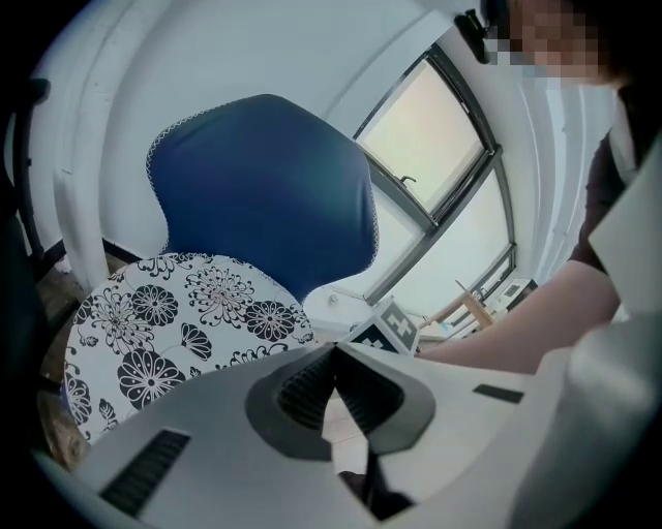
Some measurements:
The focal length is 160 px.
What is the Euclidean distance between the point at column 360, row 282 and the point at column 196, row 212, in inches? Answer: about 46.6 in
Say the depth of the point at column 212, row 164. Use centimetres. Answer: about 20.2 cm
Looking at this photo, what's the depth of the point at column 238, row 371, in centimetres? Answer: about 6.0 cm
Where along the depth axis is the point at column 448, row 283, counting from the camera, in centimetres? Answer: about 156.0 cm
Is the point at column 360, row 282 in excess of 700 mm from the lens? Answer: yes
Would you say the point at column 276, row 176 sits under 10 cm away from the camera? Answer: no
